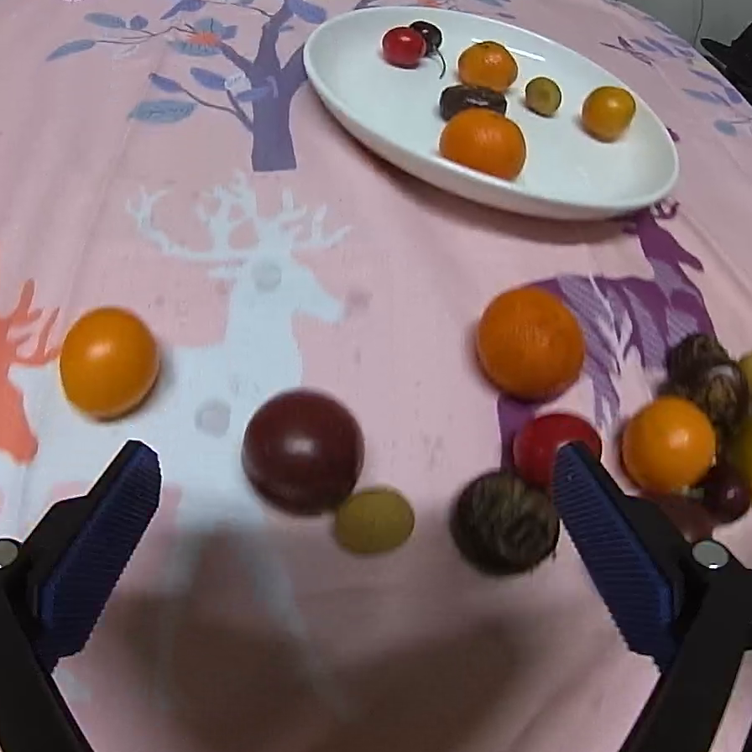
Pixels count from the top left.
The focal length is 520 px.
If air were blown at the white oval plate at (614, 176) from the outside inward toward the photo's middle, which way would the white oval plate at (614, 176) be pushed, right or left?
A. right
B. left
B. left
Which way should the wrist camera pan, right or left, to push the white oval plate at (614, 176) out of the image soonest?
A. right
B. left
B. left
